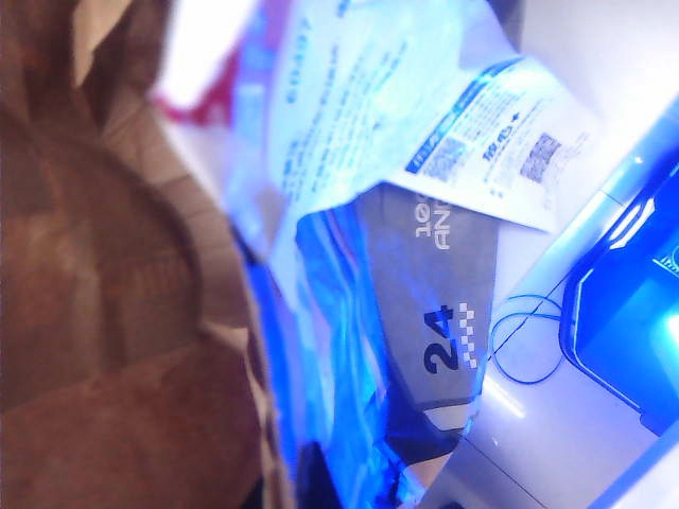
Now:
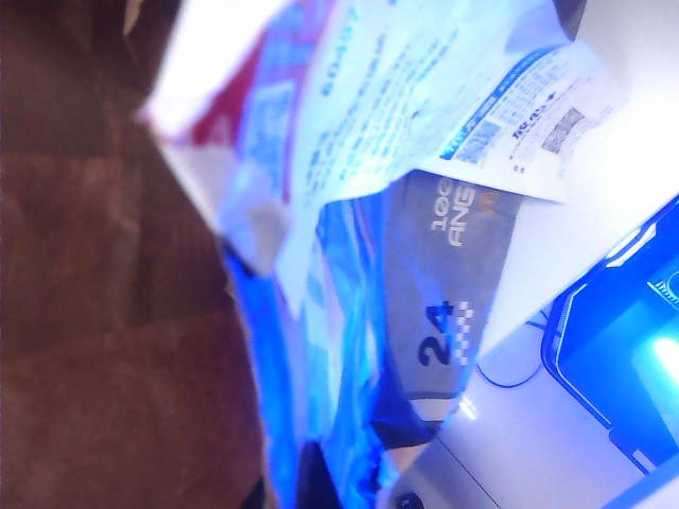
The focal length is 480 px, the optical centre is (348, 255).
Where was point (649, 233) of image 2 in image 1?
[648, 209]
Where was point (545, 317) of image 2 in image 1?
[559, 308]
